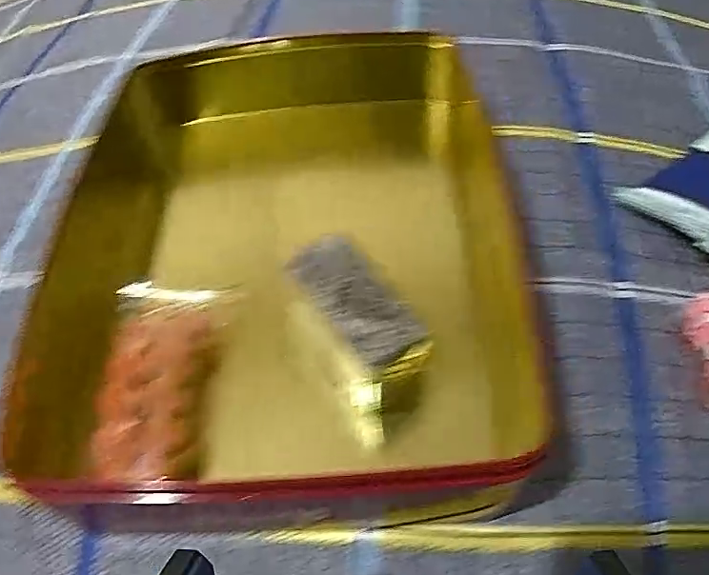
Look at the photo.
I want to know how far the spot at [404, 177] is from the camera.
29.0 cm
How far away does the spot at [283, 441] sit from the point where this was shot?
20.8 cm
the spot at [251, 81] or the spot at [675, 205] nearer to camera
the spot at [675, 205]
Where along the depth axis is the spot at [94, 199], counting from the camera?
25.0 cm
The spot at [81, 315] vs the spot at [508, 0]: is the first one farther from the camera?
no
